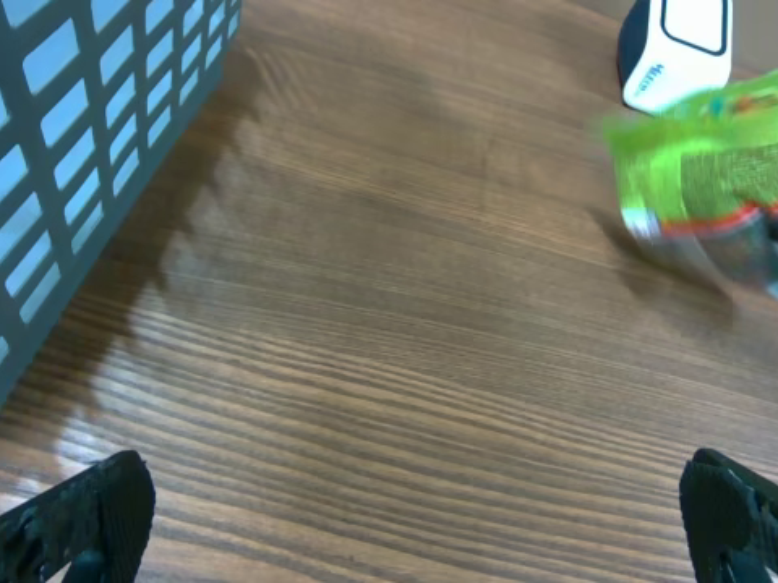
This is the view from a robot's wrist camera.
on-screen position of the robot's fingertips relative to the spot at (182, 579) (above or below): Above.
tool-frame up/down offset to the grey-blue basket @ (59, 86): Up 5.8 centimetres.
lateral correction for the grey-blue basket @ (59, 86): Left.
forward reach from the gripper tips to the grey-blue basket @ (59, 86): 11.3 centimetres.
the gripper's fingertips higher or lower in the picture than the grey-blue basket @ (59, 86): Lower.
